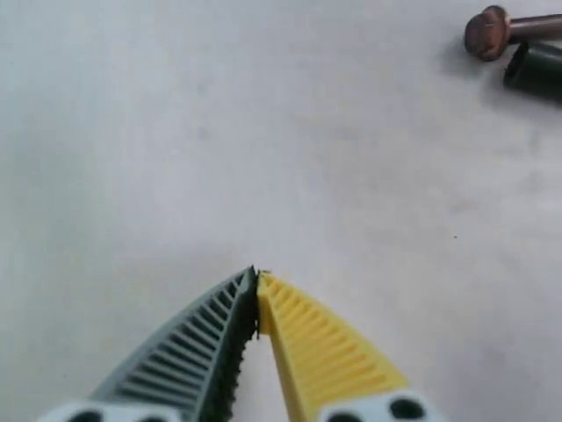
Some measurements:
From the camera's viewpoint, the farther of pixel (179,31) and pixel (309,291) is pixel (179,31).
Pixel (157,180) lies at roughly 17 centimetres from the camera.
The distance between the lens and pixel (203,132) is 17 centimetres.
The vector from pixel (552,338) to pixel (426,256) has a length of 5 centimetres.
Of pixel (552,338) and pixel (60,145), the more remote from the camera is pixel (60,145).
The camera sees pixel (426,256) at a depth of 15 centimetres.
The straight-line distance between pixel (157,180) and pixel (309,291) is 8 centimetres.
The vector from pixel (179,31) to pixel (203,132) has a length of 5 centimetres.
